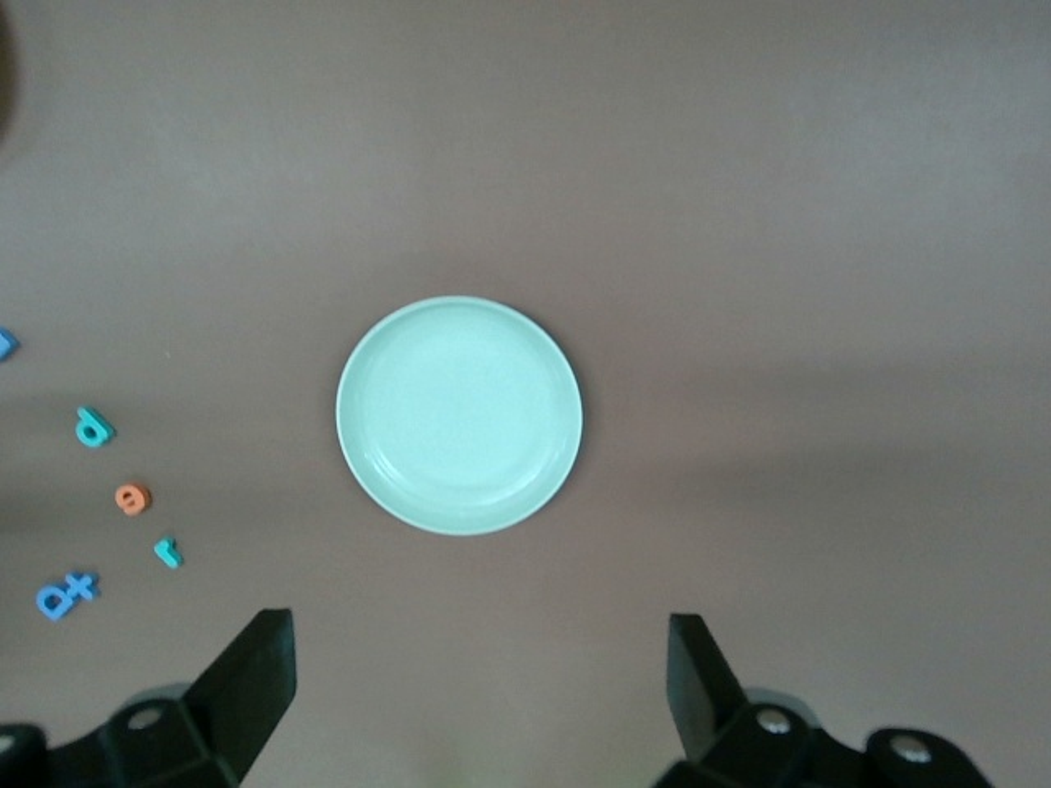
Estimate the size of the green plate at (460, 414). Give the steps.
Real size ≈ 20.1 cm
Edge pixels: (350, 470), (567, 361)
Apparent size = sqrt((567 - 350)^2 + (470 - 361)^2) = 243 px
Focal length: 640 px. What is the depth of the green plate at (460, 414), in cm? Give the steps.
Depth = focal length * real size / apparent size = 640 * 20.1 / 243 = 52.9 cm
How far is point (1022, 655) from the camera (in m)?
0.574
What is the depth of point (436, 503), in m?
0.548
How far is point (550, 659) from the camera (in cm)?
59.0
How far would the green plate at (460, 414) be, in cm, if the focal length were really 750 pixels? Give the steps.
Depth = focal length * real size / apparent size = 750 * 20.1 / 243 = 62.0 cm
